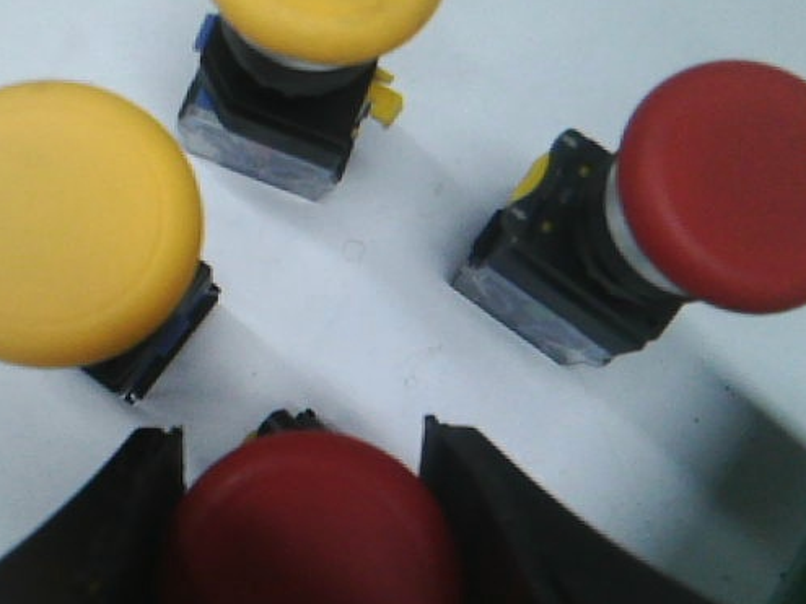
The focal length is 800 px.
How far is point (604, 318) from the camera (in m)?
0.151
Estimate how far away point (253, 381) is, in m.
0.176
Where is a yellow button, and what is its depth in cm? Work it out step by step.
Position in the image: (54, 223)
Endpoints: (50, 82), (50, 365)
Apparent span = 365 - 82 = 283 px
True span: about 3.7 cm
Distance from the camera = focal length * true span / apparent span = 800 * 3.7 / 283 = 10.5 cm
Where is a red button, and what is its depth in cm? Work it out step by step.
Position in the image: (718, 147)
Endpoints: (718, 62), (718, 305)
Apparent span = 305 - 62 = 243 px
True span: about 3.6 cm
Distance from the camera = focal length * true span / apparent span = 800 * 3.6 / 243 = 11.9 cm
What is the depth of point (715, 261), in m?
0.112
